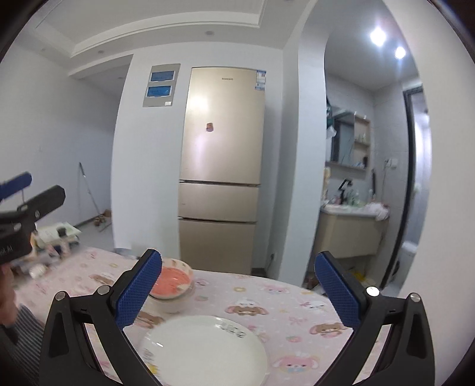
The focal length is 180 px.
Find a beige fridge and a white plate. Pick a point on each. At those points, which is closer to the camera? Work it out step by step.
Beige fridge: pixel (221, 153), depth ~ 111.5 cm
White plate: pixel (187, 350), depth ~ 23.2 cm
Comparison: 23.2 < 111.5
Answer: white plate
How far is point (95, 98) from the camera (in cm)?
212.0
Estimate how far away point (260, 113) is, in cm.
108.9
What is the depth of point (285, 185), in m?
1.433
